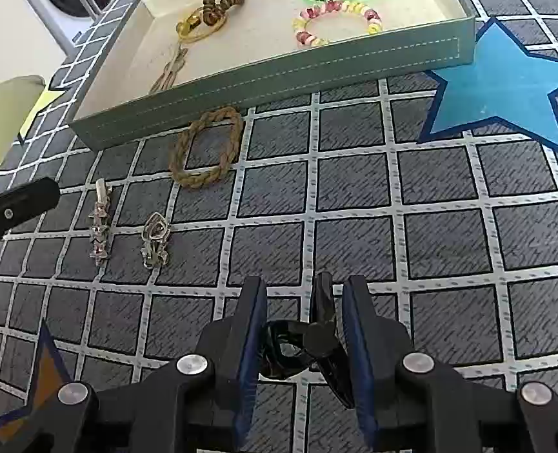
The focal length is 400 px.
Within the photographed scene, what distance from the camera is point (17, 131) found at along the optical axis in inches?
22.13

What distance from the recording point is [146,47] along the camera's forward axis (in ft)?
1.142

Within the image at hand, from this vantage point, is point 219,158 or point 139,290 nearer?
point 139,290

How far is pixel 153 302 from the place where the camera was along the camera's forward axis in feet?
0.657

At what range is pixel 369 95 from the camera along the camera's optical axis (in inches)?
8.87

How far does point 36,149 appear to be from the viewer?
330 mm

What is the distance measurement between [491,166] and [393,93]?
0.253 ft

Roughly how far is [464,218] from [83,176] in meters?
0.262

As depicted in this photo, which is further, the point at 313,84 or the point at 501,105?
the point at 313,84

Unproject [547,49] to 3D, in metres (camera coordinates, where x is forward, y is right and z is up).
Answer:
(0.199, 0.178, 0.114)

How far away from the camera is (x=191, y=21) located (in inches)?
13.06

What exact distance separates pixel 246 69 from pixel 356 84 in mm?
70

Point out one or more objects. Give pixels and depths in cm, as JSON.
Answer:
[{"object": "slim silver metal hair clip", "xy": [101, 224], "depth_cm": 24.1}]

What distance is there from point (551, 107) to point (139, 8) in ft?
1.304

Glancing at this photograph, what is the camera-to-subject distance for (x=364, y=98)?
0.225m

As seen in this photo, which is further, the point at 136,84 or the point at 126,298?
the point at 136,84

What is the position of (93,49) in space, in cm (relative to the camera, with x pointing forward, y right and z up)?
(40.4, -22.7, 20.5)

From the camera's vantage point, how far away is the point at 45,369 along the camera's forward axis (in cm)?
20.1
